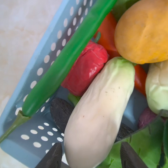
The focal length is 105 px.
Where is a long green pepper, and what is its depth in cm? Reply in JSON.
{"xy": [65, 65], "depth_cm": 8.9}
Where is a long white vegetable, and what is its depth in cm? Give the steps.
Pixel: (97, 116)
Edge pixels: (75, 105), (120, 123)
Apparent size = √((120 - 75)² + (123 - 105)²) = 48 px
Physical size ≈ 4.8 cm
Depth = focal length × physical size / apparent size = 105 × 4.8 / 48 = 10.5 cm
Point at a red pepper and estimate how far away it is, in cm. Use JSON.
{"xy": [84, 69], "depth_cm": 11.7}
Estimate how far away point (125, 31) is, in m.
0.099
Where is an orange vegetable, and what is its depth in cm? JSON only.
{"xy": [157, 29], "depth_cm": 8.6}
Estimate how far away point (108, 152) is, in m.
0.095
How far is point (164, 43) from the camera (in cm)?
9.1
